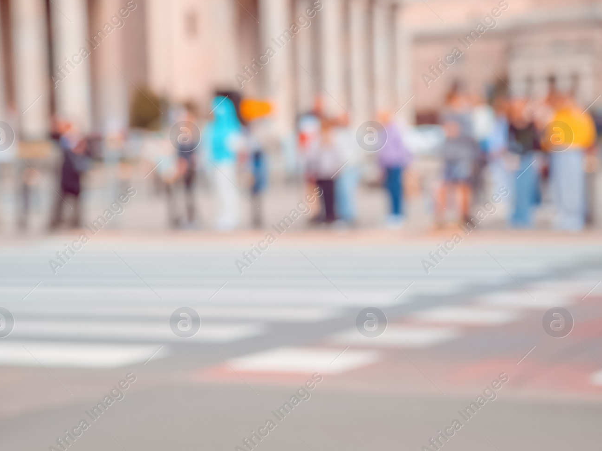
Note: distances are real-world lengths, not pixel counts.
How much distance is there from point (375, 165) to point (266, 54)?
3239cm

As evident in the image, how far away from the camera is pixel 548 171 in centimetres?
1920

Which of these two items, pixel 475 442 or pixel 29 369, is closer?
pixel 475 442

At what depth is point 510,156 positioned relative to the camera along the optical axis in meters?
19.3

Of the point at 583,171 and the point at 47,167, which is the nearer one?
the point at 583,171

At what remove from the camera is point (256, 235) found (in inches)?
737

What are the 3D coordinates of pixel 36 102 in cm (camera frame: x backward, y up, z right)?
(-6780, 728, -1565)

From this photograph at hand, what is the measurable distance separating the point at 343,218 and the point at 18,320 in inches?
416

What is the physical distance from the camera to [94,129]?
68.9 meters

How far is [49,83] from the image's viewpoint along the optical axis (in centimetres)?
6969

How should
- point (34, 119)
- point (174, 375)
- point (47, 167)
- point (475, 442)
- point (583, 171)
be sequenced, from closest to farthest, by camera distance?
1. point (475, 442)
2. point (174, 375)
3. point (583, 171)
4. point (47, 167)
5. point (34, 119)

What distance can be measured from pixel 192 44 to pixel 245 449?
69.9 metres

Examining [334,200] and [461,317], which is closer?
[461,317]

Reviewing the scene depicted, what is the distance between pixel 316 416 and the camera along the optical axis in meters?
6.11

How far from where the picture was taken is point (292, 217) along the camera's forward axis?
72.3ft

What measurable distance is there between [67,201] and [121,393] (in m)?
19.3

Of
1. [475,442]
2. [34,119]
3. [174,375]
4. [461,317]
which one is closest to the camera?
[475,442]

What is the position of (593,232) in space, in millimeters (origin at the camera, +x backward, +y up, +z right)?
(-17119, -97, 4337)

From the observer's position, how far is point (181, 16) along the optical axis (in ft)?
241

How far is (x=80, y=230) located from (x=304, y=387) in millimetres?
14409

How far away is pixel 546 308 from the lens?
10.0 m

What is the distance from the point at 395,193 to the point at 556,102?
3506 millimetres

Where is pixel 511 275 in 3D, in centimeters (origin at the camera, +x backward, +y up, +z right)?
(-1280, -56, 233)
